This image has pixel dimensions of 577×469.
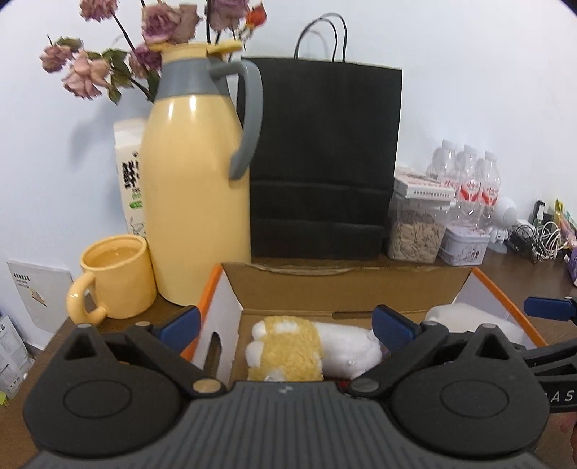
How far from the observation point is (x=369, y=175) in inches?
15.81

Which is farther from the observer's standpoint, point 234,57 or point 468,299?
point 234,57

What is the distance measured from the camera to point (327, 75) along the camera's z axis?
348 mm

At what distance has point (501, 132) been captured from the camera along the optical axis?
45.8cm

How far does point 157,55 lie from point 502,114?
71.2 cm

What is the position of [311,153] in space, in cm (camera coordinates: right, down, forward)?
(3.7, -13.3, 39.7)

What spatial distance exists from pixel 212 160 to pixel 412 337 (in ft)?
0.796

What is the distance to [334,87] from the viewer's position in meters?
0.354

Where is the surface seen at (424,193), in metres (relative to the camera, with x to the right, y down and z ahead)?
(0.208, -0.072, 0.368)

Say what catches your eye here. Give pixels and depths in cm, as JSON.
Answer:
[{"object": "black paper bag", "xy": [324, 162], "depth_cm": 40.1}, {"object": "open cardboard box", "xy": [346, 288], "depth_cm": 30.5}, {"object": "yellow mug", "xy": [115, 277], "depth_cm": 26.3}, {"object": "yellow thermos jug", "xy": [194, 187], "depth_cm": 26.6}]

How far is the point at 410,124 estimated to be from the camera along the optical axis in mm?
471

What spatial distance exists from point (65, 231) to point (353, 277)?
74.3 centimetres

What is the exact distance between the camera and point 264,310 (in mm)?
316

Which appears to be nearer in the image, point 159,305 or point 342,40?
point 159,305

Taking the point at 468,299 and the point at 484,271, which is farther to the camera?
the point at 484,271

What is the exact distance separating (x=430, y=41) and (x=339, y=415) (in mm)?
635

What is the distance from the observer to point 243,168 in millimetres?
267

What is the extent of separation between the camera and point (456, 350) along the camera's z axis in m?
0.077
